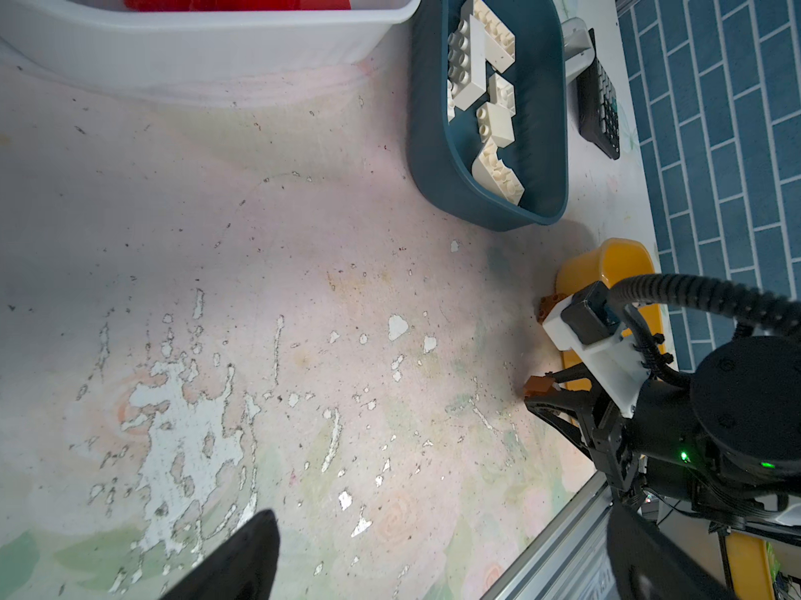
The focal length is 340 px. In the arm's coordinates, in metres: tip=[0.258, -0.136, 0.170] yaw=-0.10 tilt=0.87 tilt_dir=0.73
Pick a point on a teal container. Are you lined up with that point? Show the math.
Teal container: at (442, 144)
Going straight down, the gripper lands at: (283, 438)
Error right in the picture ≈ 0.085 m
Error up in the picture ≈ 0.198 m
Picture right, in the arm's axes = (cos(yaw), sin(yaw)) = (cos(-0.10), sin(-0.10)) = (0.995, -0.100)
Picture up, in the arm's axes = (-sin(yaw), cos(yaw)) = (0.100, 0.995)
Move = error right × picture right + error up × picture up = 0.085 × (0.995, -0.100) + 0.198 × (0.100, 0.995) = (0.104, 0.189) m
Target = tip + move = (0.258, -0.136) + (0.104, 0.189) = (0.362, 0.053) m
Distance to move = √(0.104² + 0.189²) = 0.216 m
Lined up (within 0.02 m)? 0.216 ≥ 0.02, so no
